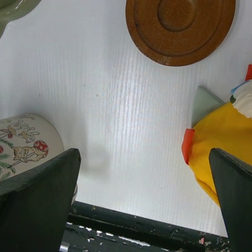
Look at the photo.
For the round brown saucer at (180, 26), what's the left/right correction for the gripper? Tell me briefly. Approximately 37 mm to the right.
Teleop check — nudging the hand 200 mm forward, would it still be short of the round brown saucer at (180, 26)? no
